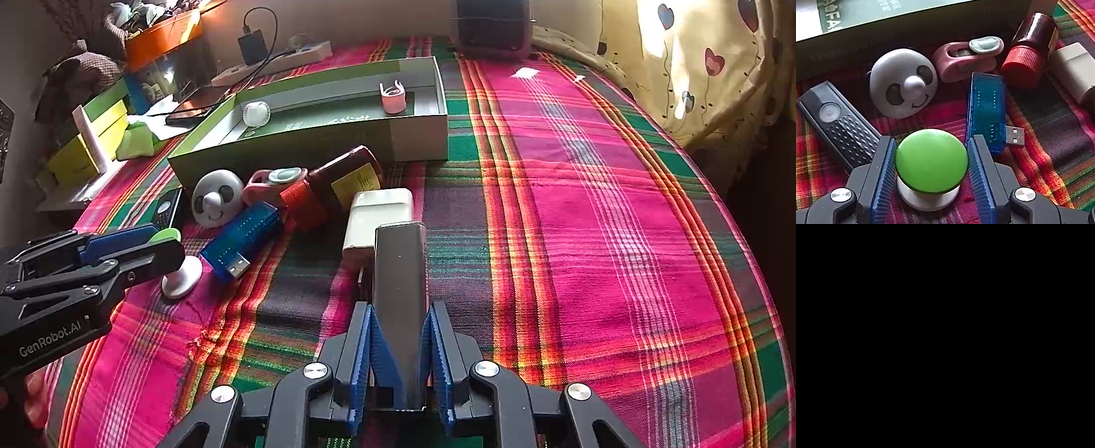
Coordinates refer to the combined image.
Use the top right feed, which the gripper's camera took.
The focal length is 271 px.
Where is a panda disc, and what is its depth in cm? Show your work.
Location: (903, 83)
Edge pixels: (871, 99), (933, 65)
Size in pixels = √((933 − 871)² + (99 − 65)²) = 71 px
Actual size ≈ 4.4 cm
Distance = focal length × actual size ÷ size in pixels = 271 × 4.4 ÷ 71 = 16.8 cm
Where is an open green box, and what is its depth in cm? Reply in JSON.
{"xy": [913, 39], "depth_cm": 19.8}
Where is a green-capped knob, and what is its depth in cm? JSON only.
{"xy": [931, 162], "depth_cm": 11.7}
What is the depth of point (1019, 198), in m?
0.075
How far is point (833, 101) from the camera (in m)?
0.148
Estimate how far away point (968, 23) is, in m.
0.209
